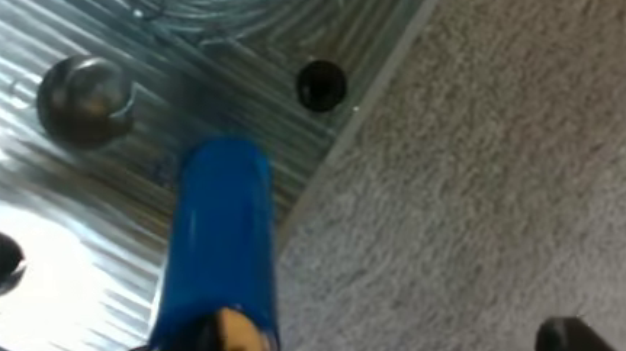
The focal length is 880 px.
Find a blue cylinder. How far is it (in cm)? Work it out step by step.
Position in the image: (220, 263)
Endpoints: (168, 258), (273, 278)
Size in the image = √((273 - 168)² + (278 - 258)²) = 107 px
Physical size ≈ 1.7 cm
Distance from the camera = focal length · physical size / size in the image = 880 · 1.7 / 107 = 14.0 cm
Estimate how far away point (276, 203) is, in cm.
18.0
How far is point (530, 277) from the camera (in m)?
0.26
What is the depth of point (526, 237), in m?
0.26
